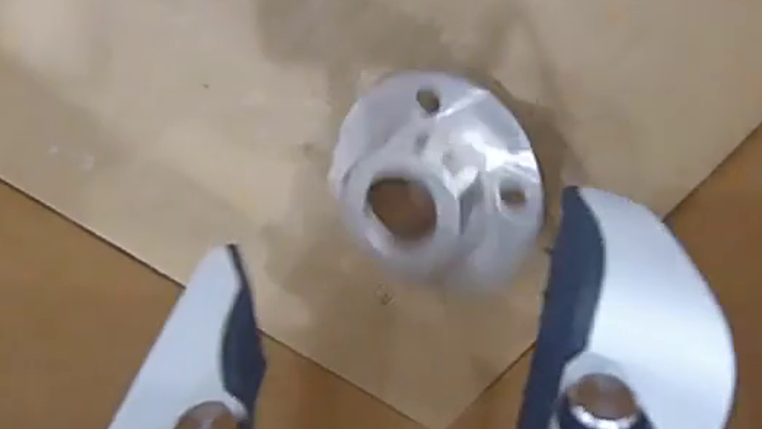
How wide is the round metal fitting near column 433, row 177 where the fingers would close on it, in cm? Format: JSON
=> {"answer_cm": 5.9}
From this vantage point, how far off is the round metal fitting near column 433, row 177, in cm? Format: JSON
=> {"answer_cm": 18.0}
